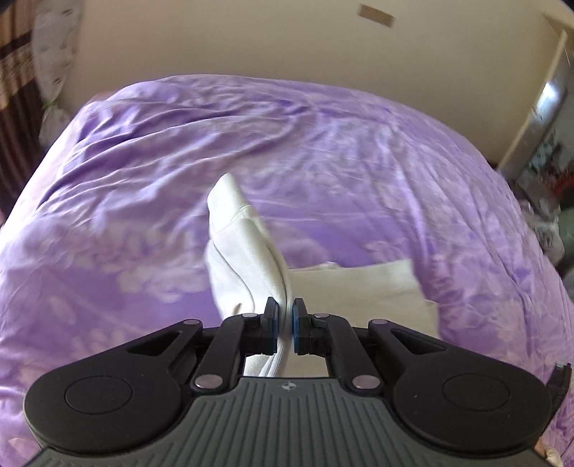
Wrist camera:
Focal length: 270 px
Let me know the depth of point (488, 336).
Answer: ~35.9 cm.
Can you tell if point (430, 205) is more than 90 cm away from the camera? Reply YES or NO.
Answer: NO.
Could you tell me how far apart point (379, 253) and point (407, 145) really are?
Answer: ~48.8 cm.
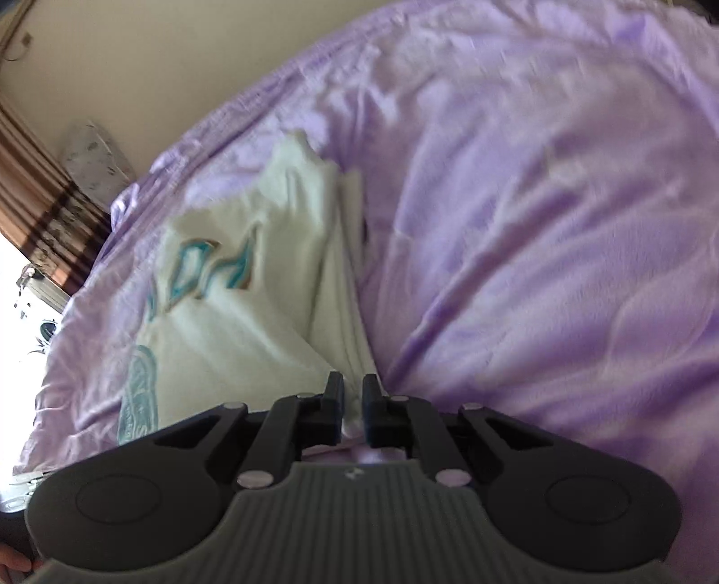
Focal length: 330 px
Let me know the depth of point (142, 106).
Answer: ~137.2 cm.
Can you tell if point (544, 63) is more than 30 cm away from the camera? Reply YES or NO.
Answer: NO.
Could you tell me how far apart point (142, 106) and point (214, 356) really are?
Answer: ~197.6 cm.
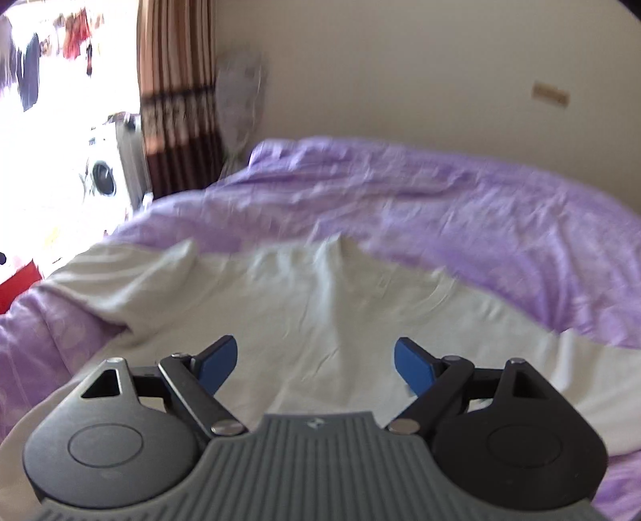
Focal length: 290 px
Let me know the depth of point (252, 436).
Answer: ~5.2 cm.
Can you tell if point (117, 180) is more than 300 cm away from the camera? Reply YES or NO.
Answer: NO.
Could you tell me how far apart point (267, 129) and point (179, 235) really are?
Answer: ~168.4 cm.
